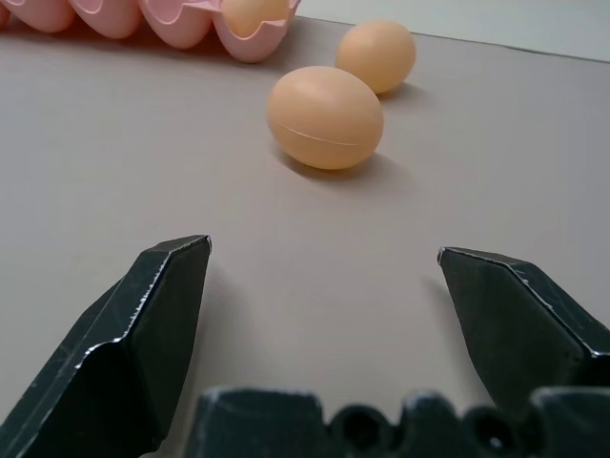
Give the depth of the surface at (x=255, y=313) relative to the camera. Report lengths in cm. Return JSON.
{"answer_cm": 10.3}
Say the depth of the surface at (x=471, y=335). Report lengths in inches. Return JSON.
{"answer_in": 3.6}
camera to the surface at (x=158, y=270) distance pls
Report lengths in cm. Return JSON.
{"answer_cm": 6.9}
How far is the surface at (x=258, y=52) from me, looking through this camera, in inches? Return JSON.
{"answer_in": 8.7}
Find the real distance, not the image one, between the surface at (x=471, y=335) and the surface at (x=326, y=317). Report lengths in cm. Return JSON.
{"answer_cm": 3.7}
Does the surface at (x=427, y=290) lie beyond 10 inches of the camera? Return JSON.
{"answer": false}
